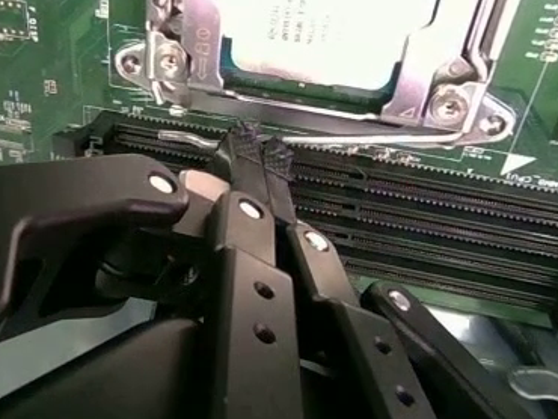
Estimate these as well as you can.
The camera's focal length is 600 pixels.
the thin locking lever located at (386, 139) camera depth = 159 mm.
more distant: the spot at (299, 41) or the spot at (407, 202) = The spot at (407, 202).
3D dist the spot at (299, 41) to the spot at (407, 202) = 56 mm.
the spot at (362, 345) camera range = 95 mm.
